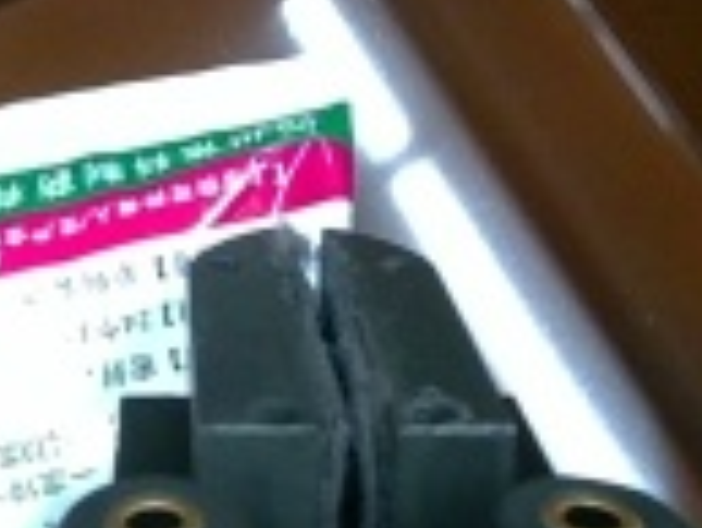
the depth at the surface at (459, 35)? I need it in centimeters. Around 14.4 cm.
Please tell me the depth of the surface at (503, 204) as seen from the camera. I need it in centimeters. 14.1 cm from the camera.
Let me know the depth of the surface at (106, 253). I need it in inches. The surface at (106, 253) sits about 5.1 in away.
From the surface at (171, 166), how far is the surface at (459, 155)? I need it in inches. Just about 1.3 in.
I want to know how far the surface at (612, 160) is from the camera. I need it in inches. It's about 5.7 in away.
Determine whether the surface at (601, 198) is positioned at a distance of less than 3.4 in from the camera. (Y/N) N.
